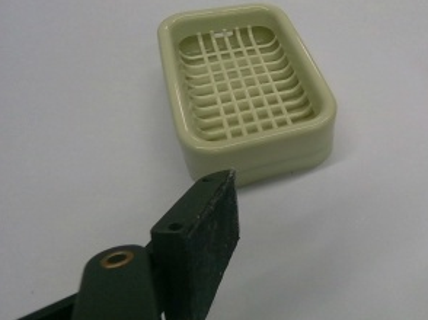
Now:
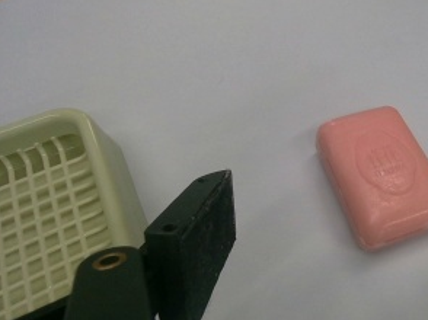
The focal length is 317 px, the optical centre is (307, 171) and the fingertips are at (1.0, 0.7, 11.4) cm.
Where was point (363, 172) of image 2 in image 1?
out of view
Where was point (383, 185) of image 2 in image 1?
out of view
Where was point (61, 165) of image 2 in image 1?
[254, 47]
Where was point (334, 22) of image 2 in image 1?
out of view
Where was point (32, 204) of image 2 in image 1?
[237, 70]
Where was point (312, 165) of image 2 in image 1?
out of view
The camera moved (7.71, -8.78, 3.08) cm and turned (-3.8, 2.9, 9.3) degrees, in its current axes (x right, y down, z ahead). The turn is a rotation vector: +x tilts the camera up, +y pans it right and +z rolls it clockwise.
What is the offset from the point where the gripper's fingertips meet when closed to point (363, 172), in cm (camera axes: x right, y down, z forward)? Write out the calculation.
Match in image 1: out of view, so can't triangulate
Estimated depth ≈ 16.7 cm
Right of the camera = (x − centre x) × depth / focal length = (363 − 307) × 16.7 / 317 = 3.0 cm
Down from the camera = (y − centre y) × depth / focal length = (172 − 171) × 16.7 / 317 = 0.1 cm
From the fingertips = (right, down, depth) − fingertips = (3.0, 0.1, 16.7) − (1.0, 0.7, 11.4) = (2.0, -0.6, 5.3) cm
Is that point where the fingertips would close? no
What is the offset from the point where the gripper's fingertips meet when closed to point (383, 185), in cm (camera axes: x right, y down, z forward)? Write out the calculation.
Match in image 1: out of view, so can't triangulate
Estimated depth ≈ 16.3 cm
Right of the camera = (x − centre x) × depth / focal length = (383 − 307) × 16.3 / 317 = 3.9 cm
Down from the camera = (y − centre y) × depth / focal length = (185 − 171) × 16.3 / 317 = 0.7 cm
From the fingertips = (right, down, depth) − fingertips = (3.9, 0.7, 16.3) − (1.0, 0.7, 11.4) = (2.9, 0.0, 4.9) cm
Is that point where the fingertips would close? no
